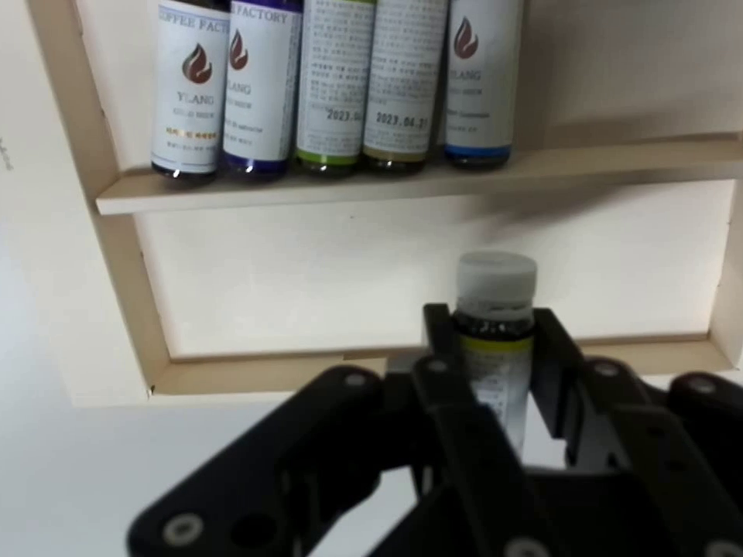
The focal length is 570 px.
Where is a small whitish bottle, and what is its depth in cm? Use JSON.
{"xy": [335, 74], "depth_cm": 19.0}
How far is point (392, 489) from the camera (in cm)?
29.5
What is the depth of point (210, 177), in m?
0.212
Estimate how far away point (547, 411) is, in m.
0.152
